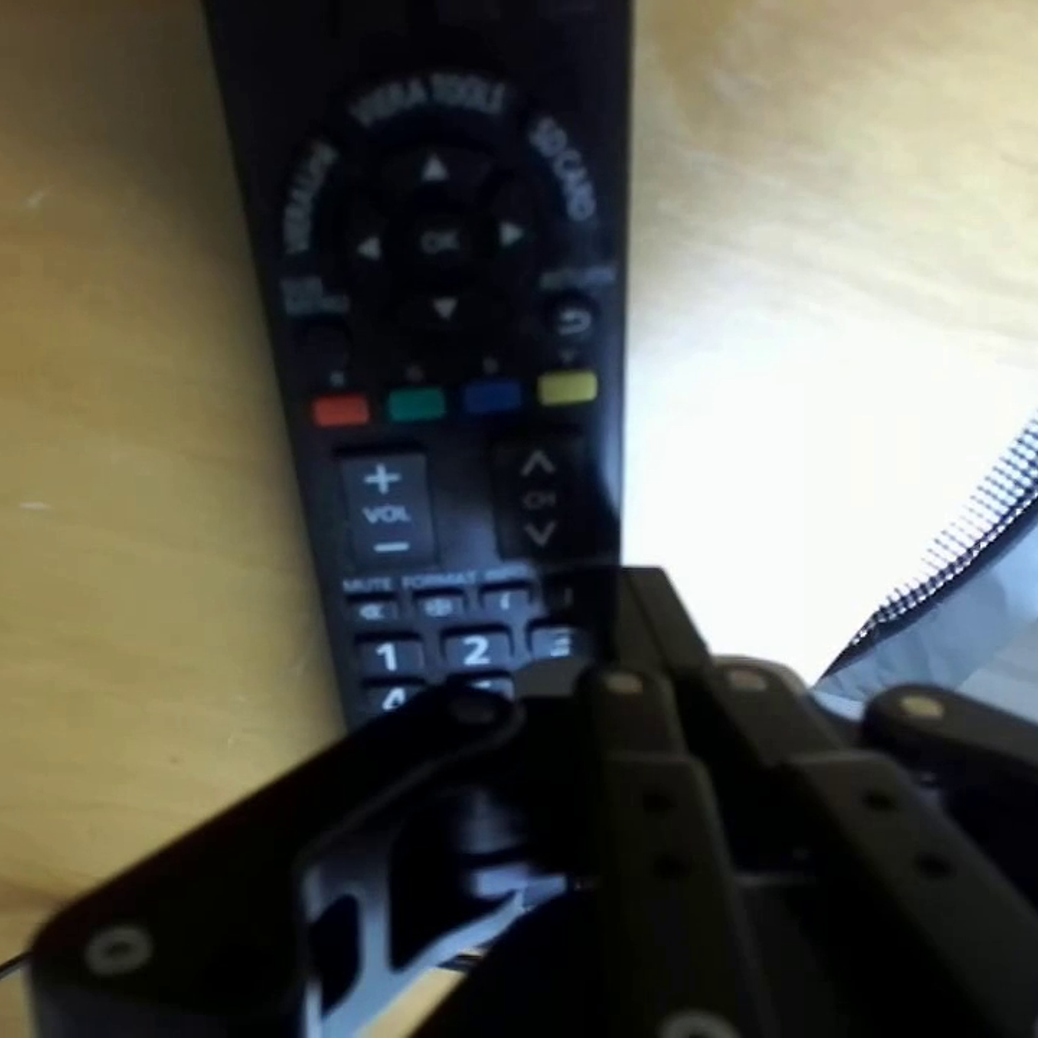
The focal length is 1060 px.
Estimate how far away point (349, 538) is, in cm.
16.6
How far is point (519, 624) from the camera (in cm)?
17.2
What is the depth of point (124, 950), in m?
0.09
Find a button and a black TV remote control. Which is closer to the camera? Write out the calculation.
Button: pixel (384, 477), depth ≈ 15.9 cm
Black TV remote control: pixel (428, 113), depth ≈ 12.9 cm
Depths: 12.9 < 15.9
Closer: black TV remote control
